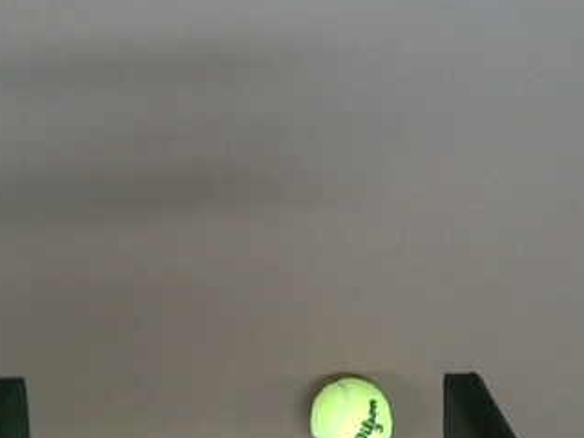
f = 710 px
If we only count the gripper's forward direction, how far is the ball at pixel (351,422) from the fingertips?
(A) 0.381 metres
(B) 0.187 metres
(A) 0.381 metres
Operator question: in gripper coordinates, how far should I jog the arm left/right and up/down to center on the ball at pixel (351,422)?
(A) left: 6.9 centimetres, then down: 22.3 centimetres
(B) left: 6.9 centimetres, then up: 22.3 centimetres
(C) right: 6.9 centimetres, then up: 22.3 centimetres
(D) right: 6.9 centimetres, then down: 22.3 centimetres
(D) right: 6.9 centimetres, then down: 22.3 centimetres
